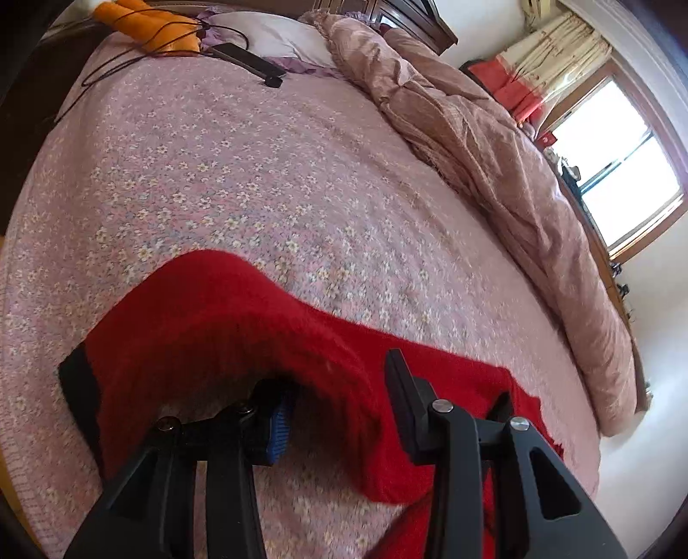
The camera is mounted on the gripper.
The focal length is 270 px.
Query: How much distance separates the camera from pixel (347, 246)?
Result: 23.3 cm
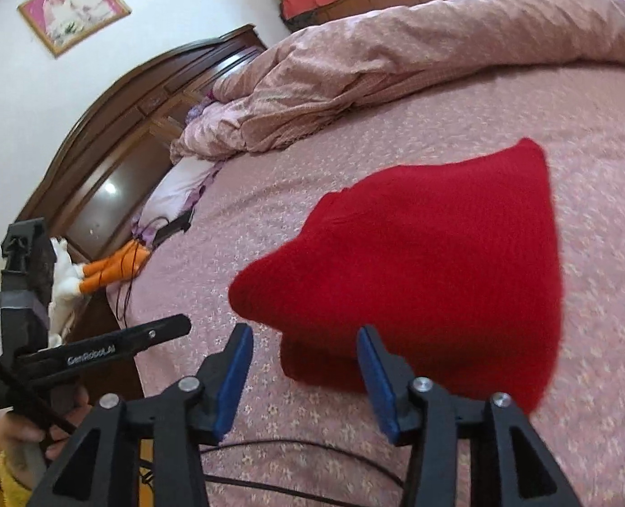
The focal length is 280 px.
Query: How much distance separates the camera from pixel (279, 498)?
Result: 16.9 cm
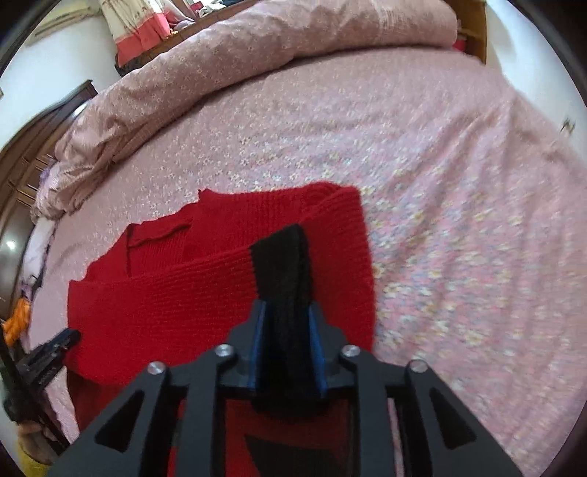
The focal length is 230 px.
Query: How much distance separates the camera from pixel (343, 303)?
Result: 12.2 cm
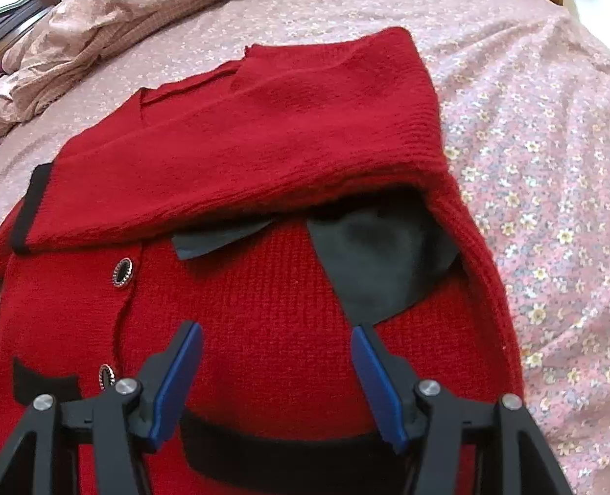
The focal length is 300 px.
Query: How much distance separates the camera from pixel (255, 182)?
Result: 15.4 cm
